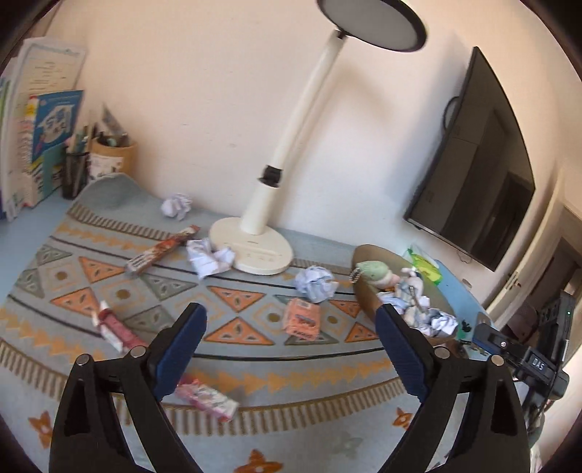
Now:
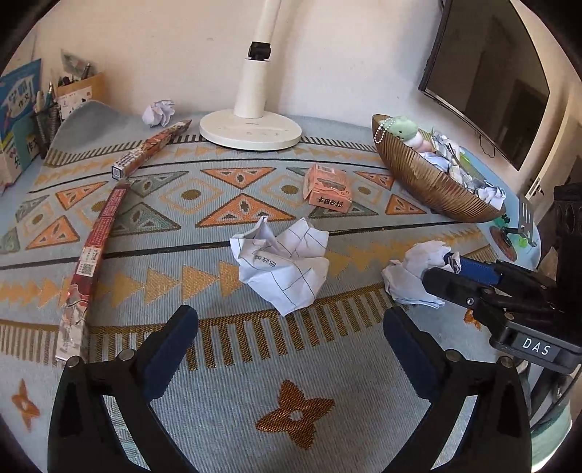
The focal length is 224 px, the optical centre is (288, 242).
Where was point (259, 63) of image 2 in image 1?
[269, 188]
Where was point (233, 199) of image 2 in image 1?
[231, 321]
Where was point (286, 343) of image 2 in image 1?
[257, 428]
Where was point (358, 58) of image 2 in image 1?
[355, 184]
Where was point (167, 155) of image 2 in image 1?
[181, 260]
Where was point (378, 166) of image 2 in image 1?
[351, 292]
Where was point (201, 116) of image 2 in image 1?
[212, 222]
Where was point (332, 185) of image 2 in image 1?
[305, 321]
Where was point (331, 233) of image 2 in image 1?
[299, 358]
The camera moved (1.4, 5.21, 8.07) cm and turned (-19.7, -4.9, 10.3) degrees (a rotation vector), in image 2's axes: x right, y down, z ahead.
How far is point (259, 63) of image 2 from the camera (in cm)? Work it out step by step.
In image 1: (269, 188)
Lens distortion: too large to triangulate
Depth ≈ 24.8 cm
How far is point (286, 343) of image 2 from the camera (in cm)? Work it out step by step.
In image 1: (257, 428)
Lens distortion: too large to triangulate
Depth ≈ 12.4 cm
